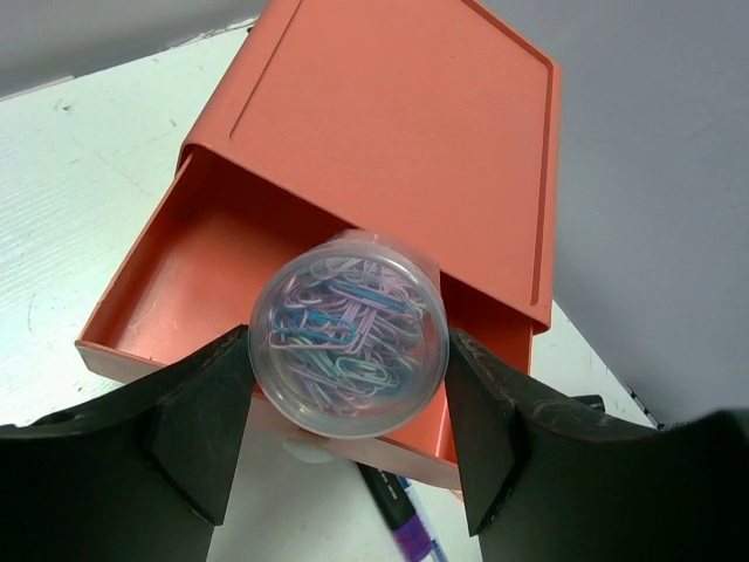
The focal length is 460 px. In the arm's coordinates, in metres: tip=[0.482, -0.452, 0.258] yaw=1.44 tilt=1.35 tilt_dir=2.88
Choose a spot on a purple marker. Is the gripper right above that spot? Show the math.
Purple marker: at (391, 498)
Spot straight below the gripper: (349, 337)
Offset right in the image ≈ 0.156 m
Offset up in the image ≈ -0.050 m
Image right, in the arm's axes = (cos(yaw), sin(yaw)) = (cos(1.44), sin(1.44)) = (0.130, 0.991)
Image up, in the arm's axes = (-sin(yaw), cos(yaw)) = (-0.991, 0.130)
Move = offset right × image right + offset up × image up = 0.156 × (0.130, 0.991) + (-0.050) × (-0.991, 0.130) = (0.070, 0.148) m
Target = tip + move = (0.482, -0.452) + (0.070, 0.148) = (0.552, -0.304) m
Length of the move = √(0.070² + 0.148²) = 0.164 m
Lined up (within 0.02 m)? 0.164 ≥ 0.02, so no
